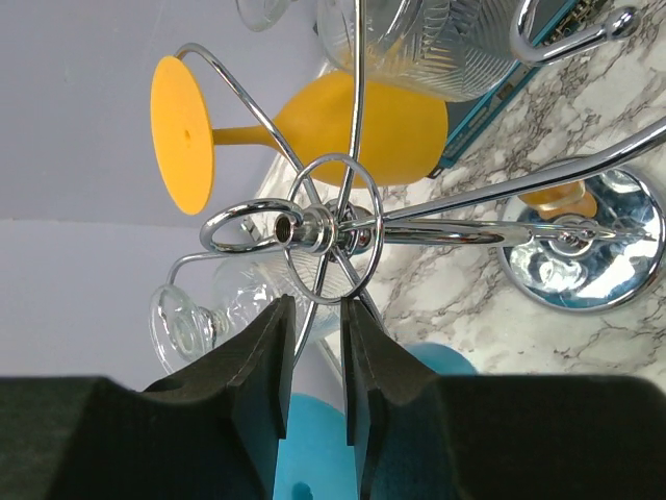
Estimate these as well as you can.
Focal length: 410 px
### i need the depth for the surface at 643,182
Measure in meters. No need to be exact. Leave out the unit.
0.34

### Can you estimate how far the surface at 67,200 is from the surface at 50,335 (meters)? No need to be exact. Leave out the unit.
0.21

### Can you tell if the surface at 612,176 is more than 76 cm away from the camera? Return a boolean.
False

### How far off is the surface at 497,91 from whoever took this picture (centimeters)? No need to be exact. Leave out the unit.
40

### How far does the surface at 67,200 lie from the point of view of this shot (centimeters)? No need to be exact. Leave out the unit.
57

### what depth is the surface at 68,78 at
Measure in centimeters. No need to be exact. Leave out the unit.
47

